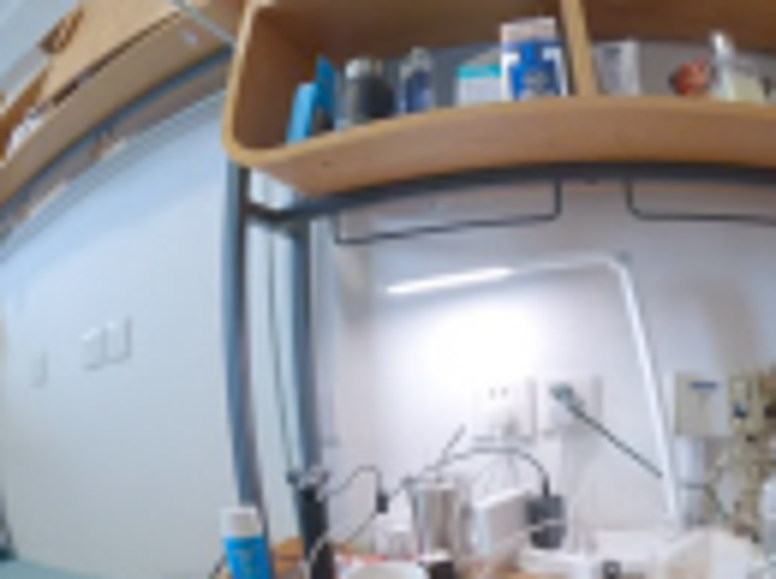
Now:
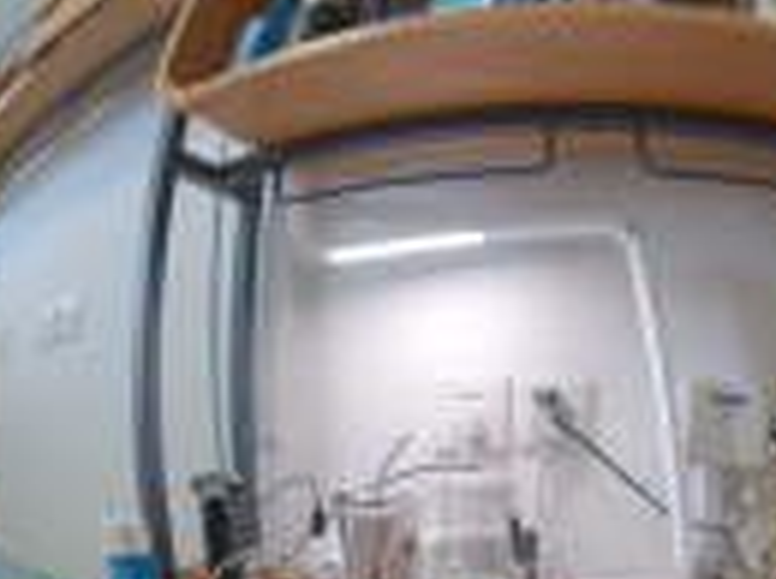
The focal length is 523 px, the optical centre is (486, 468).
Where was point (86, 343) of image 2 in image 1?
[140, 362]
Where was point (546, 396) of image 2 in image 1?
[562, 391]
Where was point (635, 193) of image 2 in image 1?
[623, 223]
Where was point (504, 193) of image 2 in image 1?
[518, 228]
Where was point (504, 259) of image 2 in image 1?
[523, 284]
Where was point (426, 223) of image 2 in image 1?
[455, 254]
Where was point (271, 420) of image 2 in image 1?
[333, 422]
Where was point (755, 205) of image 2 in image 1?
[721, 226]
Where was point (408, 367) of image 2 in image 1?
[449, 372]
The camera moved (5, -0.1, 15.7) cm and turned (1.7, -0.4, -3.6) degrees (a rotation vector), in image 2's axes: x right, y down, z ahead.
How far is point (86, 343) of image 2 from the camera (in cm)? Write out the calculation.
Match in image 1: (140, 362)
Lens distortion: too large to triangulate
Estimated depth ≈ 70.3 cm
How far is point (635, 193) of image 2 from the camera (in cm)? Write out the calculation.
Match in image 1: (623, 223)
Lens distortion: too large to triangulate
Estimated depth ≈ 52.4 cm
